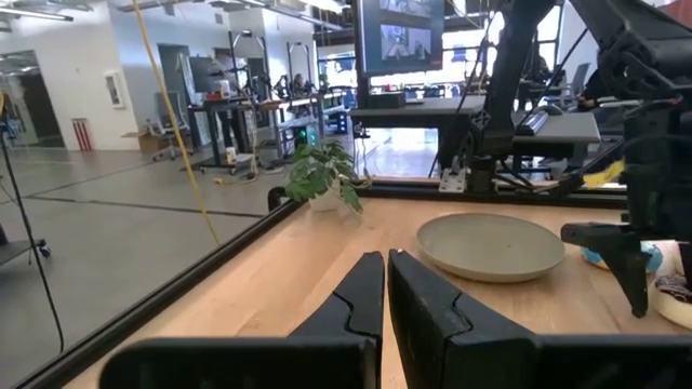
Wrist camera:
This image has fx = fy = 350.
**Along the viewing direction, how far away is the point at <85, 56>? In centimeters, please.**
462.2 cm

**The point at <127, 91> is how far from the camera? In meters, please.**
4.724 m

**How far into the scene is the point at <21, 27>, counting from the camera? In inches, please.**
177.7 in

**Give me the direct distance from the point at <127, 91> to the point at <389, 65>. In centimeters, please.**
479.6 cm

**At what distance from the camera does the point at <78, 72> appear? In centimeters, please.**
468.2 cm

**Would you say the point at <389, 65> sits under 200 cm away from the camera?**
yes

